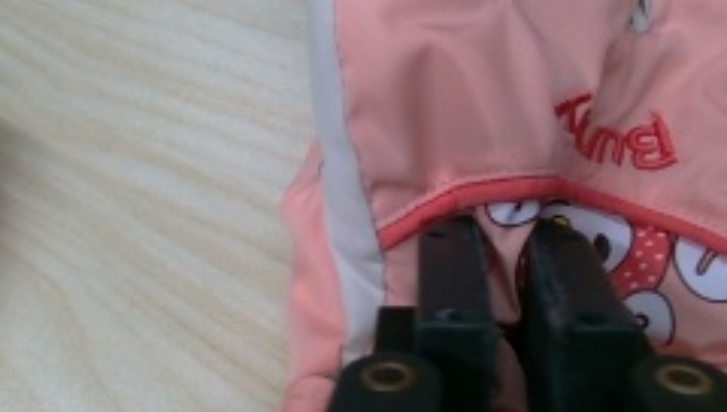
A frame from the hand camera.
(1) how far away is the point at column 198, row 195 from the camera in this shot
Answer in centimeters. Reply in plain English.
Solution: Relative to the camera, the point at column 198, row 195 sits at a depth of 14.6 centimeters.
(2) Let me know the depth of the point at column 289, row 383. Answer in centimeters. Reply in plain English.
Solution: The point at column 289, row 383 sits 11.4 centimeters from the camera.
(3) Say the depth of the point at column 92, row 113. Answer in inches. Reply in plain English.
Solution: In this image, the depth of the point at column 92, row 113 is roughly 6.3 inches.
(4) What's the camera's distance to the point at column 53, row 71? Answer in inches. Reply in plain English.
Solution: The point at column 53, row 71 sits 6.5 inches from the camera.
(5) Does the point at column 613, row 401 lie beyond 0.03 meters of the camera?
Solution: yes
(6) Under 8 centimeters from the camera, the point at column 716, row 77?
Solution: no
